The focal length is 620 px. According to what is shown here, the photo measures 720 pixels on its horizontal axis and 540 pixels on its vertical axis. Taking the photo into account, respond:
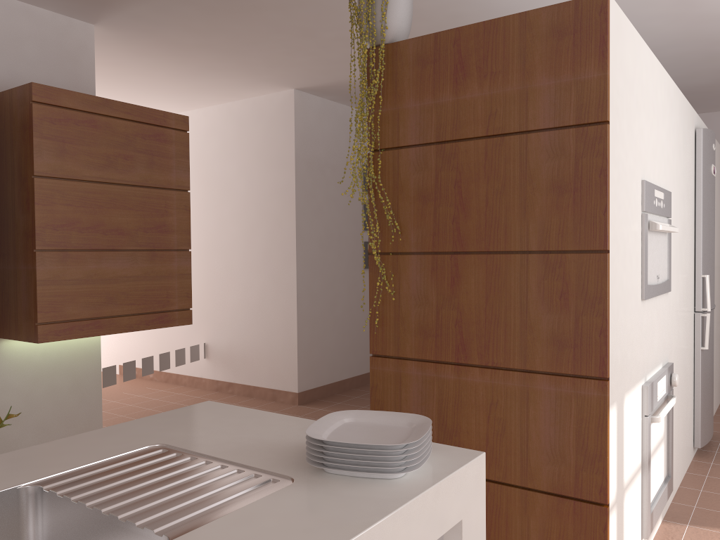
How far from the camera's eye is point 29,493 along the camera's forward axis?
111cm

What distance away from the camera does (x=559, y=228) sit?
6.63 ft

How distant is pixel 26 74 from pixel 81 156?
58 centimetres

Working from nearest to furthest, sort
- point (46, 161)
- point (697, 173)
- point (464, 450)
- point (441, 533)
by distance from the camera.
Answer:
1. point (441, 533)
2. point (464, 450)
3. point (46, 161)
4. point (697, 173)

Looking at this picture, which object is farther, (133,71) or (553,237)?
(133,71)

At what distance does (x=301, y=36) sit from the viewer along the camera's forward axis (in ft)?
12.2

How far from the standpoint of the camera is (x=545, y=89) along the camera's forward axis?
203 centimetres

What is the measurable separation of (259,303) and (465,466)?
4.12 meters

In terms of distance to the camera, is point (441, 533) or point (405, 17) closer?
point (441, 533)

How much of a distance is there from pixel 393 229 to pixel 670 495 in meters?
1.78

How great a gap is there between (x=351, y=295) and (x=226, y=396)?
4.50 feet

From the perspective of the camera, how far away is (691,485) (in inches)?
125

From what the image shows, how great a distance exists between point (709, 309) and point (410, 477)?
10.1ft

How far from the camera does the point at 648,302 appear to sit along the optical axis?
248cm

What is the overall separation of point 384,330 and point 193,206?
144 inches

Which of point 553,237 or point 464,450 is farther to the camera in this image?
point 553,237

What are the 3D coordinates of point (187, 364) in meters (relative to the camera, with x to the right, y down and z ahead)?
(-1.58, 0.87, 5.71)

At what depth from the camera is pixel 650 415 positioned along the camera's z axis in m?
2.40

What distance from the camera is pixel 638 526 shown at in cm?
234

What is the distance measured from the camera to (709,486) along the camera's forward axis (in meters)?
3.17

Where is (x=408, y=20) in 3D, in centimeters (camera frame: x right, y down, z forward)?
(19, -96, 239)

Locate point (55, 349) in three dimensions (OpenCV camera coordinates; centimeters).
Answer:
(-163, 43, 333)

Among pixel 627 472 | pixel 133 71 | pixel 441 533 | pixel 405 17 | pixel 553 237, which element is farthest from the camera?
pixel 133 71
